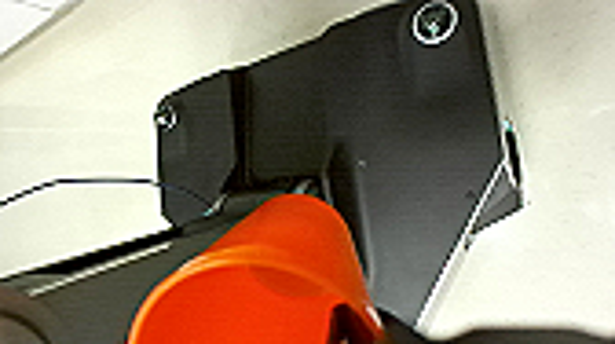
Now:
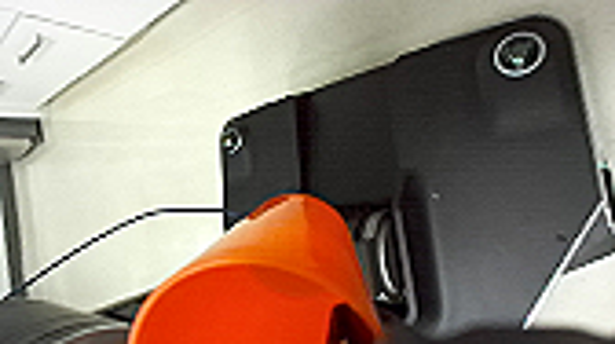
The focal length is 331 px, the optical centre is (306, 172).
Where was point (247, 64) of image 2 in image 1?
[186, 40]
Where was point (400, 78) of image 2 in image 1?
[328, 48]
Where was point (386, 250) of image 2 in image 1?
hidden
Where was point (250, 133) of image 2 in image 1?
[185, 110]
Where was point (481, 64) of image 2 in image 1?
[401, 32]
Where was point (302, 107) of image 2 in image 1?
[236, 83]
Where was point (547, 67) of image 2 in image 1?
[458, 34]
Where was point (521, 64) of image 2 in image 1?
[436, 31]
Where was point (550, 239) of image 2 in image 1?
[461, 196]
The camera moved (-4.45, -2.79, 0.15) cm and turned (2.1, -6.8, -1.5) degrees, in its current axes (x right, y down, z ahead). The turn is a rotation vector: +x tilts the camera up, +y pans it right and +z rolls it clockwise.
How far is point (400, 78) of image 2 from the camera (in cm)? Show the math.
In image 1: (328, 48)
Lens distortion: small
Without the rotation = (328, 48) rotated by (-2.1, 6.8, 1.5) degrees = (371, 61)
Disparity in x = 371 - 400 = -29 px
Pixels from centre = 371 - 306 = 65 px
Depth = (focal length * move right - pixels from centre * move ahead) / disparity = (331 * (-4.45) - 65 * 0.15) / (-29) = (-1472.95 - 9.75) / (-29) = -1482.7 / (-29) = 51.1 cm
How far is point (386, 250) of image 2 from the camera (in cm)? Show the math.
In image 1: hidden, so can't triangulate
Depth by eye ≈ 45.4 cm
